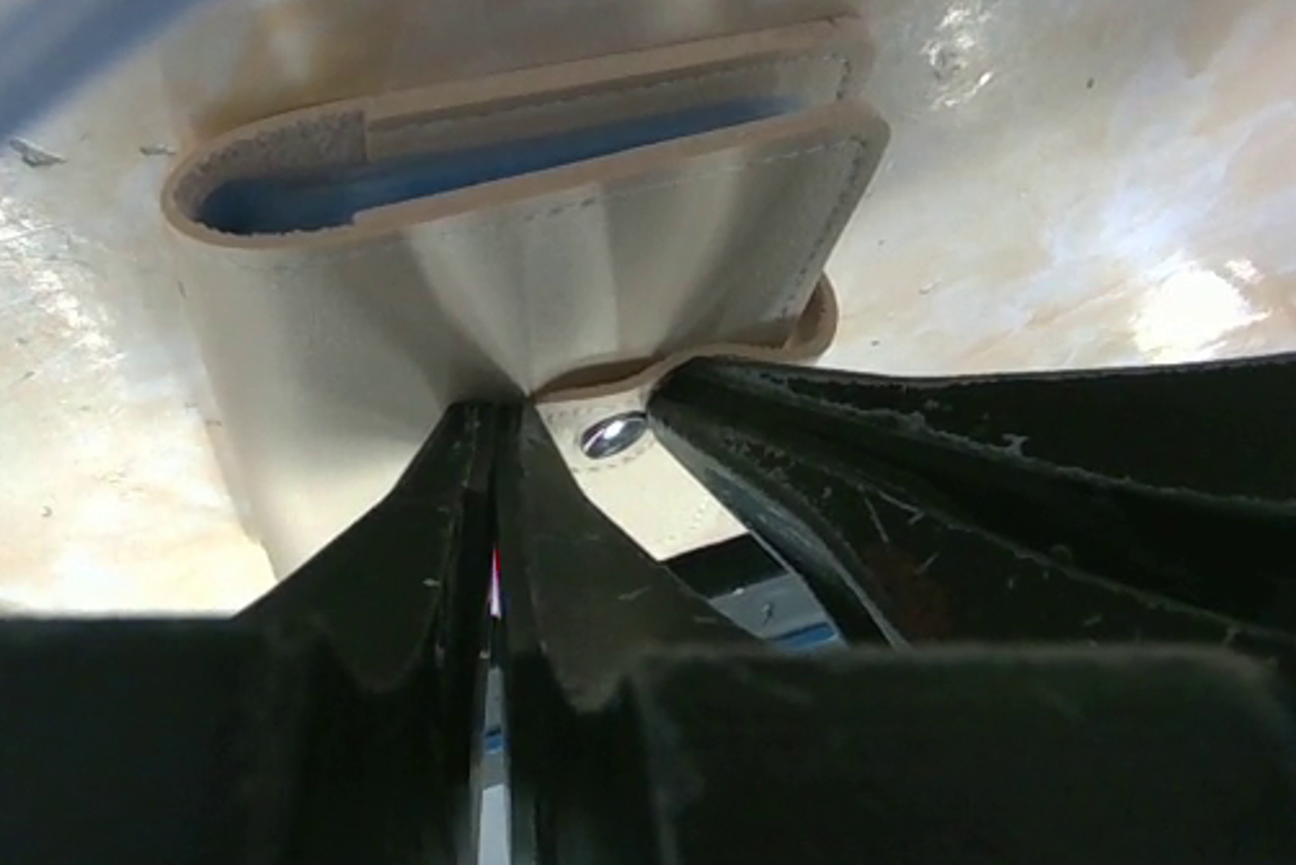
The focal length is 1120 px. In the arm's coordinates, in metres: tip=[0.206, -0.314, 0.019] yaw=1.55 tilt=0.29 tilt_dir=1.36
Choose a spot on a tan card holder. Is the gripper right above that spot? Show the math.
Tan card holder: pixel (540, 218)
Spot straight below the gripper: (461, 346)
Error right in the image ≈ 0.003 m
Error up in the image ≈ 0.046 m
Image right, in the arm's axes = (cos(yaw), sin(yaw)) = (cos(1.55), sin(1.55)) = (0.021, 1.000)
Image up, in the arm's axes = (-sin(yaw), cos(yaw)) = (-1.000, 0.021)
Move = error right × image right + error up × image up = 0.003 × (0.021, 1.000) + 0.046 × (-1.000, 0.021) = (-0.046, 0.004) m
Goal = tip + move = (0.206, -0.314) + (-0.046, 0.004) = (0.160, -0.310) m
Distance to move = √((-0.046)² + 0.004²) = 0.046 m
Lined up (within 0.02 m)? 0.046 ≥ 0.02, so no
